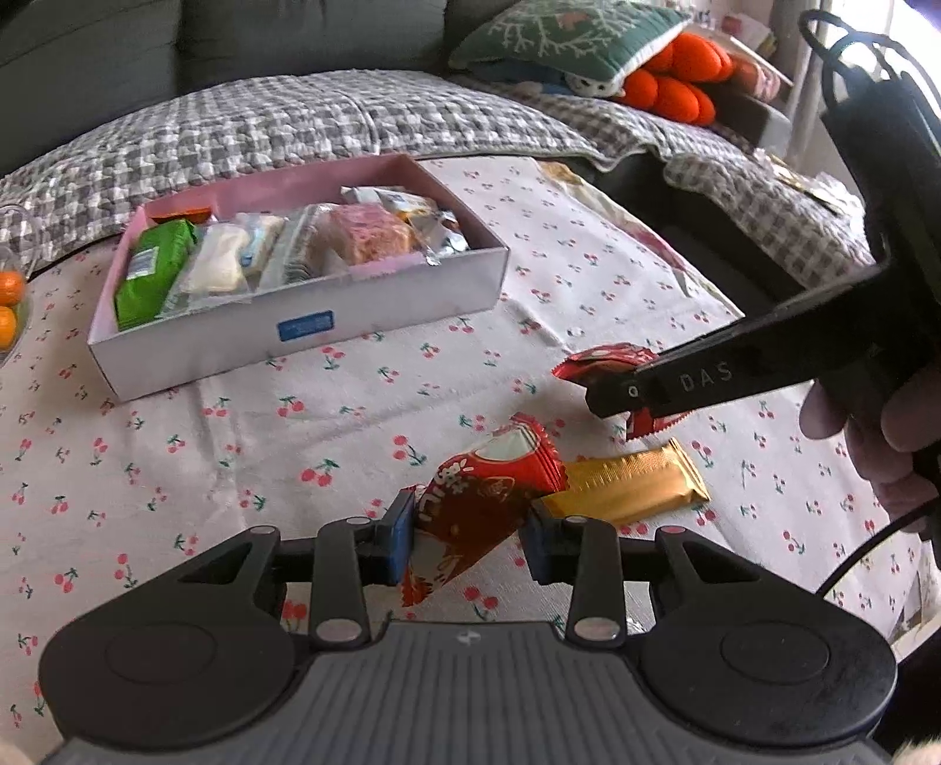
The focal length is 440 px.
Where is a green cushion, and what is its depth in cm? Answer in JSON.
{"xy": [586, 38], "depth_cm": 54.5}
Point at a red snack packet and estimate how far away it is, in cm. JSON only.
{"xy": [478, 498], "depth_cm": 12.7}
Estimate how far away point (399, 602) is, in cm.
15.4
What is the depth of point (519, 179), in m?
0.449
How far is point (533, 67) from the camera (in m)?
0.647
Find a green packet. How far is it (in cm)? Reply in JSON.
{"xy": [162, 250], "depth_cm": 21.9}
